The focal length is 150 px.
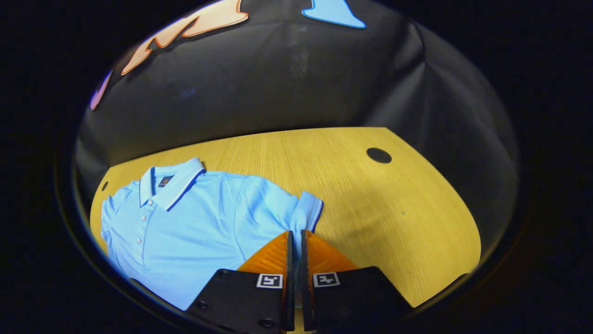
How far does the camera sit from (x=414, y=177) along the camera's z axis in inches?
7.93

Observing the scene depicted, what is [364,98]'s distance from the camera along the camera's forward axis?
32.2 cm

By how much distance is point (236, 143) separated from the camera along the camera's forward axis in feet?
0.96

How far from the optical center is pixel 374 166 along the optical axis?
22.7cm

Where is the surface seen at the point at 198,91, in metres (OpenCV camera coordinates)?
(-0.203, -0.185, 0.210)

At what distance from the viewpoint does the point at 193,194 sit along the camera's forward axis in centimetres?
18.0

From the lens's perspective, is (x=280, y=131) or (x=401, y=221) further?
(x=280, y=131)

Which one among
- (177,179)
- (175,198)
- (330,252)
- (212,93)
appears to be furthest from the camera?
(212,93)

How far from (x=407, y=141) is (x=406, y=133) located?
5.9cm

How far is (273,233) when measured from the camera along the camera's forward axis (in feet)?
0.47

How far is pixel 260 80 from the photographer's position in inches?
9.35

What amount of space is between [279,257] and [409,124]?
63.0 cm

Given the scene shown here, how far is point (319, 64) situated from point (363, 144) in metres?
0.22

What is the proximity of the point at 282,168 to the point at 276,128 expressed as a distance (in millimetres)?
156

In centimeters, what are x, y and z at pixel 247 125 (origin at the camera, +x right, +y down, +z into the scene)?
(-11.3, -11.7, 30.8)

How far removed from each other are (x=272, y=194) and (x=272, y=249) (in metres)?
0.09

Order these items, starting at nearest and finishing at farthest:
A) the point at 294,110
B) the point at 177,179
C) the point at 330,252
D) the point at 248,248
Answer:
the point at 330,252, the point at 248,248, the point at 177,179, the point at 294,110

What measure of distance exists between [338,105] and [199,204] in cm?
36.8

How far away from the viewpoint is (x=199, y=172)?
21.1cm

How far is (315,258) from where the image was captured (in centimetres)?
9.0

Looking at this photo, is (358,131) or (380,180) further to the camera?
(358,131)

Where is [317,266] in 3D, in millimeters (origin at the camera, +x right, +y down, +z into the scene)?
(14, 72, 79)

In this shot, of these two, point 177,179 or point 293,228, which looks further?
point 177,179
